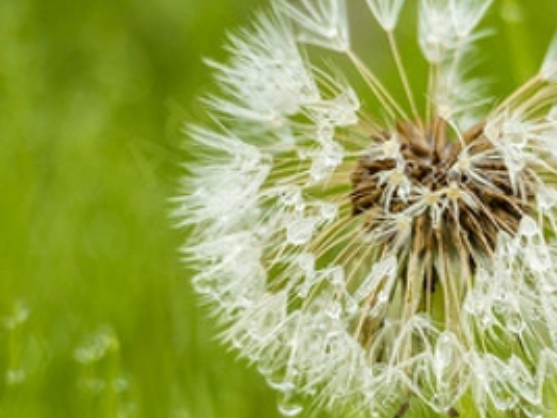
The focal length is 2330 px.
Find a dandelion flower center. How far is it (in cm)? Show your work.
Location: (437, 194)
Edge pixels: (352, 179), (526, 211)
Span in pixels = sqrt((526 - 352)**2 + (211 - 179)**2) = 177 px
Real span ~ 1.5 cm
Depth = focal length * real span / span in pixels = 2330 * 1.5 / 177 = 19.7 cm
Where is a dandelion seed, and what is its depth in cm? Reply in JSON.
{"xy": [441, 204], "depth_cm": 19.7}
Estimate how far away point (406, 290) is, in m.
0.20
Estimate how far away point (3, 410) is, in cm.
23.8
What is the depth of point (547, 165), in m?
0.20
